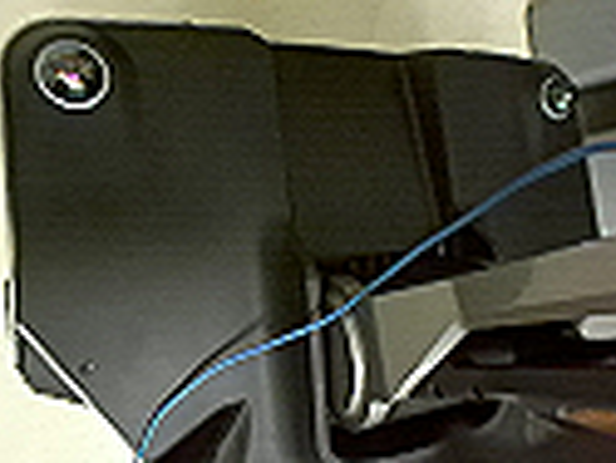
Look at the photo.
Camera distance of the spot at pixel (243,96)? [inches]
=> Roughly 16.2 in.
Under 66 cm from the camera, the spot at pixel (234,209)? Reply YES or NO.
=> YES.
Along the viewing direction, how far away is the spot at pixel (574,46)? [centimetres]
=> Roughly 84.5 cm.
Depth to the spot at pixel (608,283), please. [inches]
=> Roughly 8.3 in.
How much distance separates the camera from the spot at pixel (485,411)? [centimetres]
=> Roughly 42.9 cm.
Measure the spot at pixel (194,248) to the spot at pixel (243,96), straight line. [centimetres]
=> Roughly 14.7 cm.
